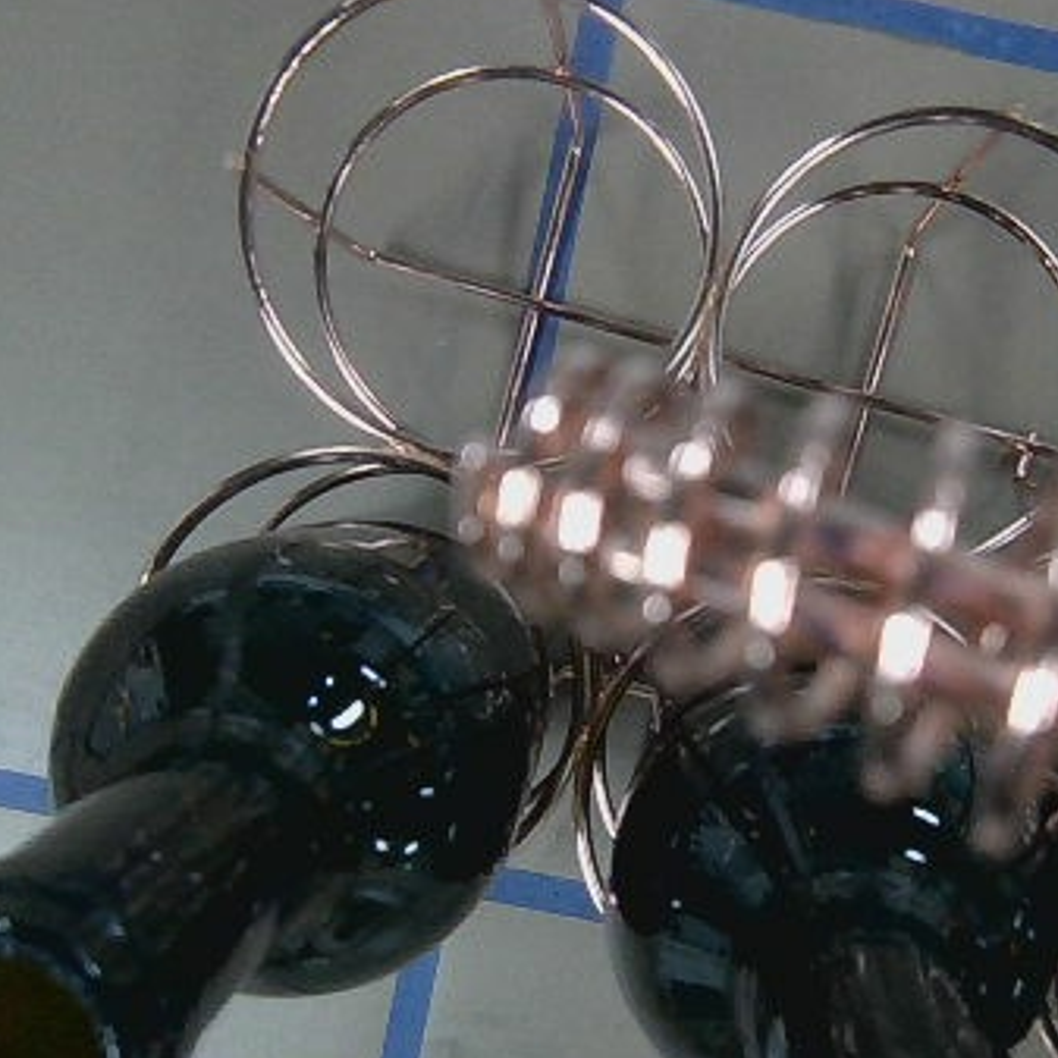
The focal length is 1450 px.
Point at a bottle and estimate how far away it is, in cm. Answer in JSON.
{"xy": [296, 733], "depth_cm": 19.7}
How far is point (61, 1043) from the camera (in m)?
0.132
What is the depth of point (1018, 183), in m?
0.372
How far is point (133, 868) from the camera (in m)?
0.143
